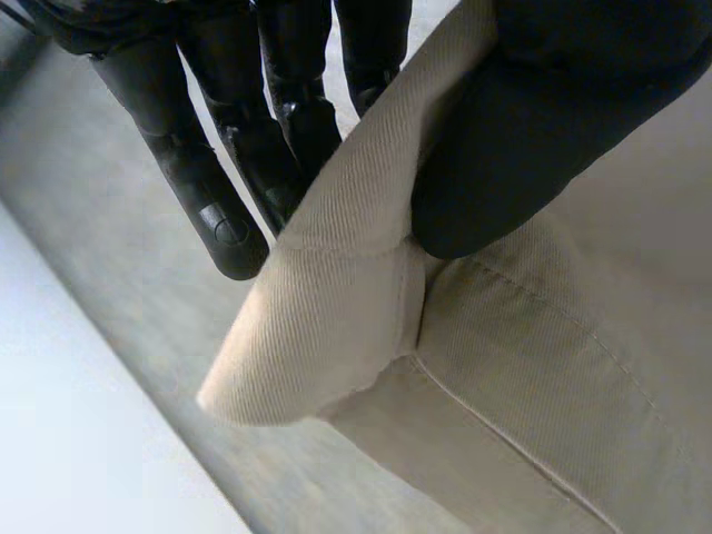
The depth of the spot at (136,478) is 25.5 inches.
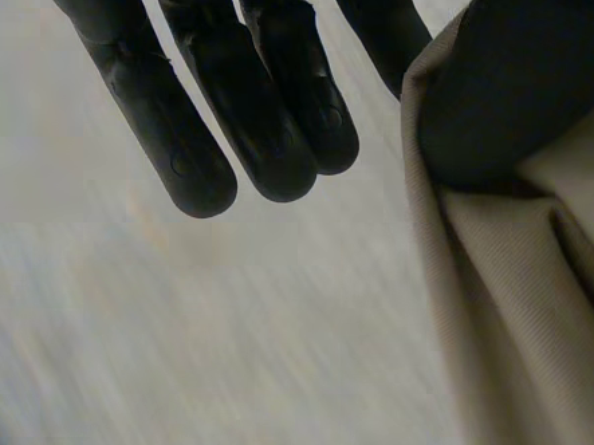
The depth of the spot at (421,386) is 23.6 inches.
